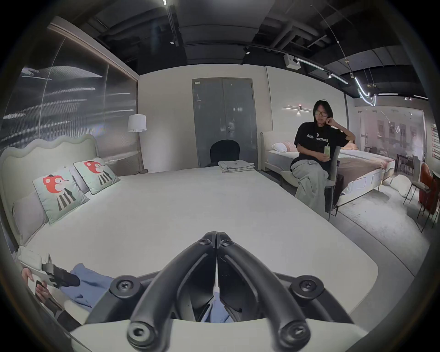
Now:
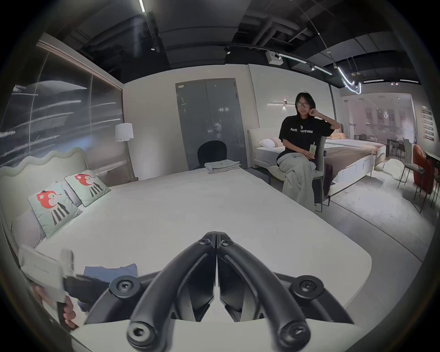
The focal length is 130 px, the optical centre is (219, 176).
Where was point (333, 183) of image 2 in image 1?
[342, 193]
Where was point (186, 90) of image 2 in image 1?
[203, 86]
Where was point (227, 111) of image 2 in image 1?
[241, 111]
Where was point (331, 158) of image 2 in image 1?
[343, 168]
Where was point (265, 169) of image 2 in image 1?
[276, 174]
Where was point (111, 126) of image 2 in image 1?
[124, 116]
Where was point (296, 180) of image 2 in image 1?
[310, 187]
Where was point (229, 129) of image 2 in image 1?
[242, 130]
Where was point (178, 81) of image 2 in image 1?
[195, 77]
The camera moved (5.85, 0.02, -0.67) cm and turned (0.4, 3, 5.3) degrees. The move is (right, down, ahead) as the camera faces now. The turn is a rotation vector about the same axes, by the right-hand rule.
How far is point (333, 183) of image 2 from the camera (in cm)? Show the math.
Same point in image 1: (342, 193)
Lens distortion: too large to triangulate
Depth ~ 106.6 cm
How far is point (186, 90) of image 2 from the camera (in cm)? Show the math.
Same point in image 1: (203, 86)
Lens distortion: too large to triangulate
Depth ~ 255.5 cm
